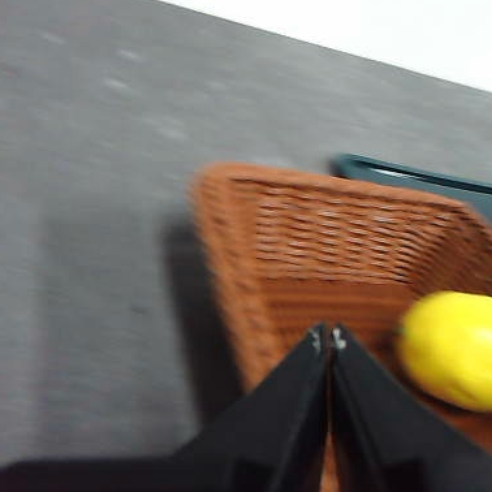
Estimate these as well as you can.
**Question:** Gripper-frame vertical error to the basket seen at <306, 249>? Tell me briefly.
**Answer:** You'd move 6.2 centimetres down.

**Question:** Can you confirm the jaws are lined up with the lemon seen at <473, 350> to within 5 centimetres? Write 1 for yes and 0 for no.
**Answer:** 0

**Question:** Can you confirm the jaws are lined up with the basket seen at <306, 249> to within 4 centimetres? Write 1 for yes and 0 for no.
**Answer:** 0

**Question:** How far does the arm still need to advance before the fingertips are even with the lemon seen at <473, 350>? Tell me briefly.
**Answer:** 11.8 centimetres in the pointing direction.

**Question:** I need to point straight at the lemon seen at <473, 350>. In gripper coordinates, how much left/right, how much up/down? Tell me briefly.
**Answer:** Move the gripper 6.6 centimetres right and 7.7 centimetres down.

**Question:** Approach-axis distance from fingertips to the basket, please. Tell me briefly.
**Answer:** About 20.3 centimetres, forward only.

